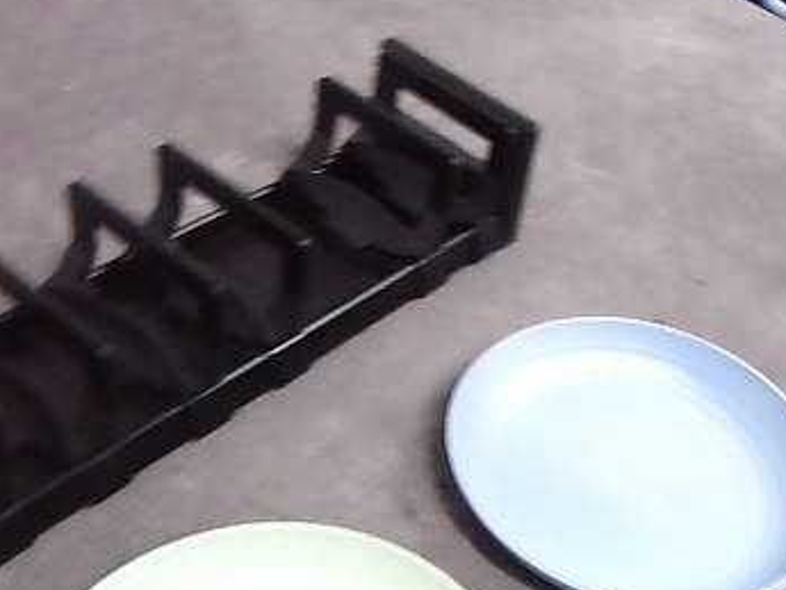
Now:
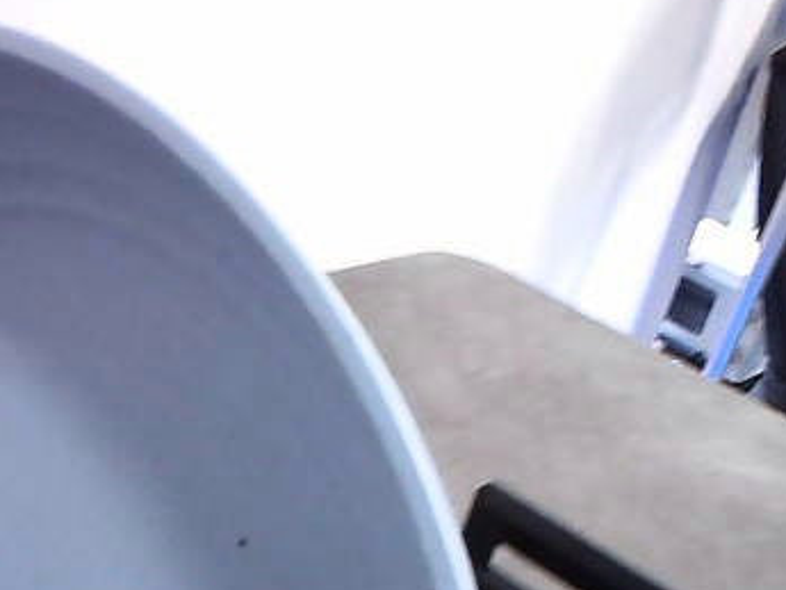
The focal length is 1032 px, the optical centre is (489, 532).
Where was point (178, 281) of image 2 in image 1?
out of view
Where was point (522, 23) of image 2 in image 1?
out of view
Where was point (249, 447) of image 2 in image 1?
out of view
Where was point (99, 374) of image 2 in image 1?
out of view
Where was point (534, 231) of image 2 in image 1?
out of view
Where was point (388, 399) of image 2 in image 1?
out of view
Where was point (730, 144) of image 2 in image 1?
out of view
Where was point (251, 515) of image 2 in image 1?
out of view
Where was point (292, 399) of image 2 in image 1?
out of view
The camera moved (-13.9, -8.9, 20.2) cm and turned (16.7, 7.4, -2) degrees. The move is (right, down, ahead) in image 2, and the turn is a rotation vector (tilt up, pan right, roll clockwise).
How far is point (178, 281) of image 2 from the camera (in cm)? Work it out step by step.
Match in image 1: out of view, so can't triangulate
Estimated depth ≈ 14.5 cm
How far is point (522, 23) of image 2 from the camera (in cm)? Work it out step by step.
Match in image 1: out of view, so can't triangulate
Estimated depth ≈ 88.3 cm
